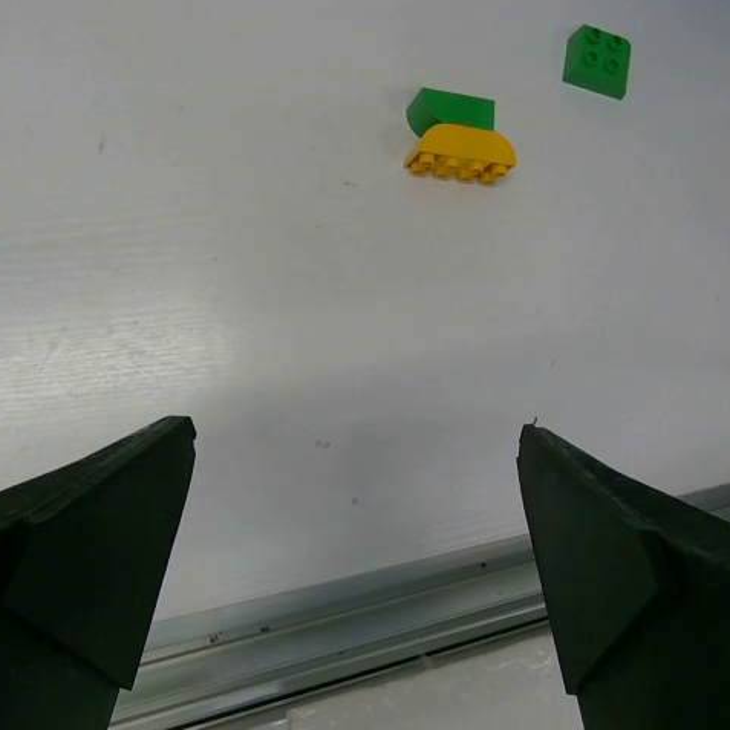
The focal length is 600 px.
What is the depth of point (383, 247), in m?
0.38
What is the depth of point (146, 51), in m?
0.34
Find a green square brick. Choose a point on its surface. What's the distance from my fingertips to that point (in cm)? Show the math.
Where the fingertips would meet: pixel (351, 435), depth ≈ 14.9 cm
Green square brick: pixel (599, 55), depth ≈ 39.8 cm
Ahead = object depth − fingertip depth = 39.8 − 14.9 = 24.9 cm
Right of the fingertips ≈ 15.5 cm
Down from the fingertips ≈ -22.5 cm
Straight-line distance = √(ahead² + right² + down²) = √(24.9² + 15.5² + (-22.5)²) = 37.0 cm
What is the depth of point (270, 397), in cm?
35.6
